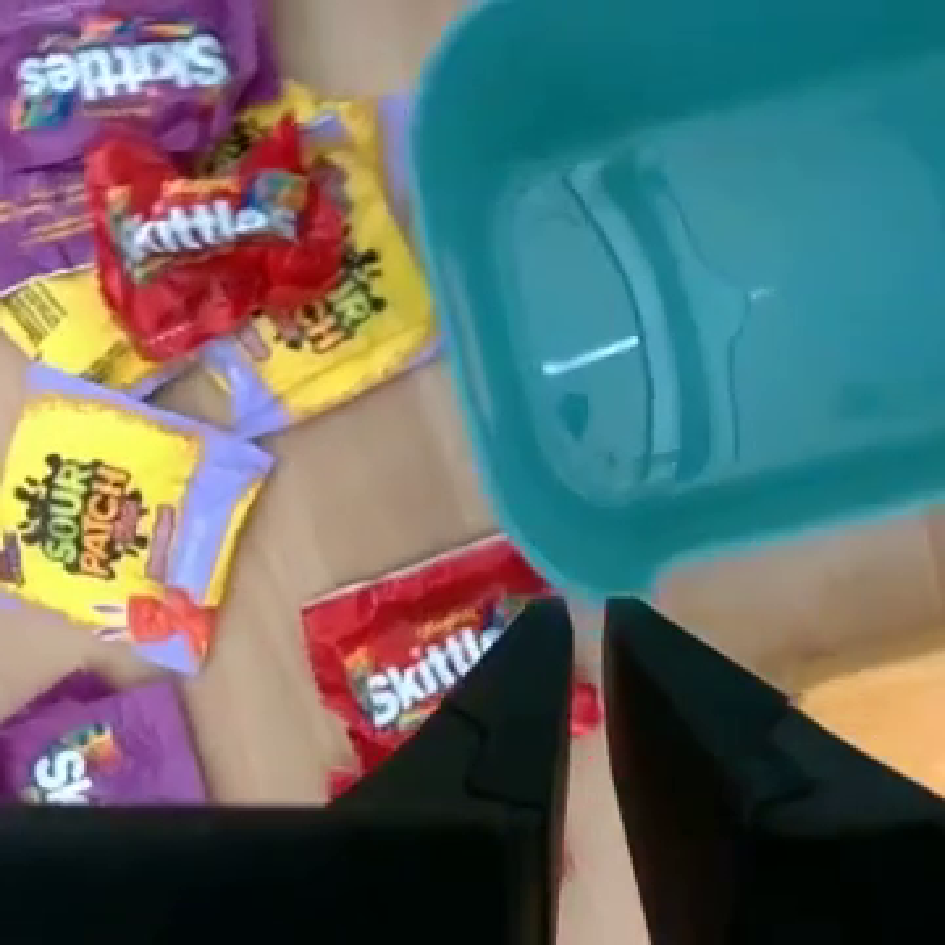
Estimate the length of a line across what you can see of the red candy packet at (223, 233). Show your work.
Physical size ≈ 7.0 cm
Edges: (99, 251), (346, 217)
Apparent size = √((346 - 99)² + (251 - 217)²) = 249 px
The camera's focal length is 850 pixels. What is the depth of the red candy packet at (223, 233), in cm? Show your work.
Distance = focal length × physical size / apparent size = 850 × 7.0 / 249 = 23.9 cm
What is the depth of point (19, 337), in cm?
26.2
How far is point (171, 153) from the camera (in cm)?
24.5
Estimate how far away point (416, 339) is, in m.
0.263
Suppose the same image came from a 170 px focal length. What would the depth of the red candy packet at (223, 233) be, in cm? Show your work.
Distance = focal length × physical size / apparent size = 170 × 7.0 / 249 = 4.8 cm
